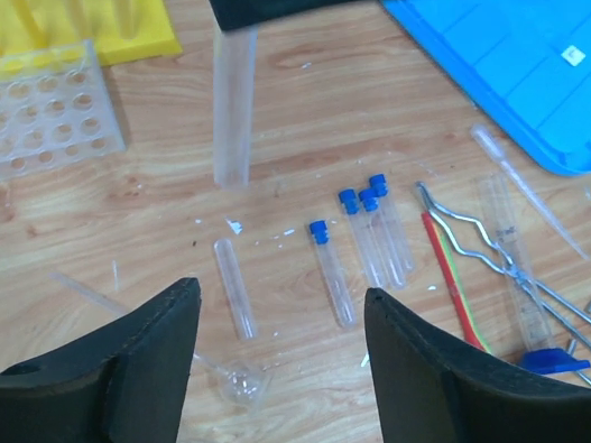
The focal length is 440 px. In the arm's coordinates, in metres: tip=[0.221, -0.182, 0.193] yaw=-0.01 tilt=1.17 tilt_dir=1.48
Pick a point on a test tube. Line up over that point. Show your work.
Test tube: pixel (332, 269)
Going straight down, the gripper lands at: (236, 334)
Gap right in the image ≈ 0.070 m
Gap up in the image ≈ 0.053 m
Image right, in the arm's axes = (cos(yaw), sin(yaw)) = (cos(-0.01), sin(-0.01)) = (1.000, -0.010)
Image up, in the arm's axes = (-sin(yaw), cos(yaw)) = (0.010, 1.000)
Move = gap right · image right + gap up · image up = 0.070 · (1.000, -0.010) + 0.053 · (0.010, 1.000) = (0.071, 0.052) m
New position = tip + move = (0.221, -0.182) + (0.071, 0.052) = (0.292, -0.130) m
Length of the move = √(0.071² + 0.052²) = 0.088 m
Lined up to begin with (within 0.02 m)? 0.088 ≥ 0.02, so no
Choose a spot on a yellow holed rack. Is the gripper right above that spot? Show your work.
Yellow holed rack: pixel (25, 17)
Going straight down, the gripper lands at: (236, 334)
Gap right in the image ≈ -0.159 m
Gap up in the image ≈ 0.199 m
Image right, in the arm's axes = (cos(yaw), sin(yaw)) = (cos(-0.01), sin(-0.01)) = (1.000, -0.010)
Image up, in the arm's axes = (-sin(yaw), cos(yaw)) = (0.010, 1.000)
Move = gap right · image right + gap up · image up = -0.159 · (1.000, -0.010) + 0.199 · (0.010, 1.000) = (-0.157, 0.201) m
New position = tip + move = (0.221, -0.182) + (-0.157, 0.201) = (0.064, 0.019) m
Length of the move = √((-0.157)² + 0.201²) = 0.255 m
Lined up (within 0.02 m)? 0.255 ≥ 0.02, so no
